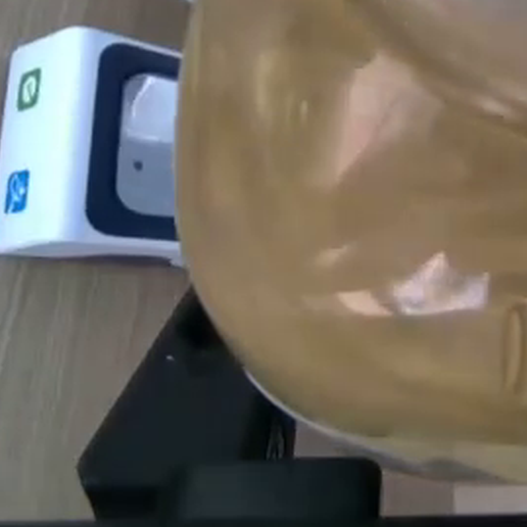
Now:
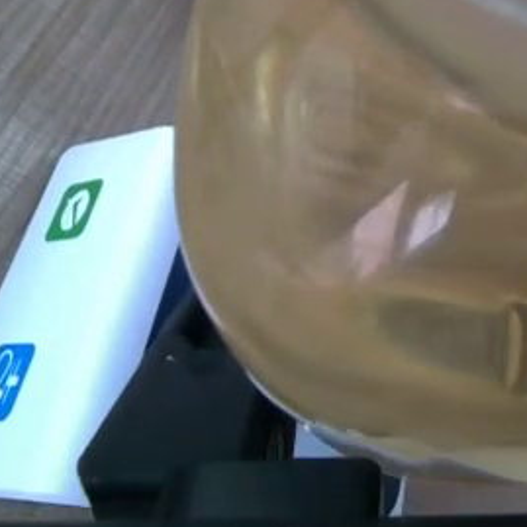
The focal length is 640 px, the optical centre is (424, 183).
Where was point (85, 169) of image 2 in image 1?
[30, 62]
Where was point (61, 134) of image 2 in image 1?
[8, 40]
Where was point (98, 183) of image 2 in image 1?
[38, 70]
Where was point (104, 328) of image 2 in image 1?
[62, 153]
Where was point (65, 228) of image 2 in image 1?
[26, 101]
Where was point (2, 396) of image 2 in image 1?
[19, 200]
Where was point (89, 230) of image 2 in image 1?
[41, 99]
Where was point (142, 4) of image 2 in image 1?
out of view
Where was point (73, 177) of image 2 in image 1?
[22, 69]
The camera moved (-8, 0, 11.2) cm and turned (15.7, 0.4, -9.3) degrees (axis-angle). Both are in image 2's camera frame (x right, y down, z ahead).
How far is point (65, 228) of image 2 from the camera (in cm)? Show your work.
Same point in image 1: (26, 101)
Lens distortion: small
Without the rotation = (26, 101) rotated by (-15.7, -0.4, 9.3) degrees = (28, 213)
Disparity in x = 28 - 65 = -37 px
Pixels from centre = 28 - 424 = -396 px
Depth = (focal length × move right - pixels from centre × move ahead) / disparity = (640 × (-8) - (-396) × 11.2) / (-37) = (-5120 - (-4435.2)) / (-37) = -684.8 / (-37) = 18.5 cm
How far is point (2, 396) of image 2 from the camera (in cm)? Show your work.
Same point in image 1: (19, 200)
Lens distortion: too large to triangulate
Depth by eye ≈ 15.6 cm
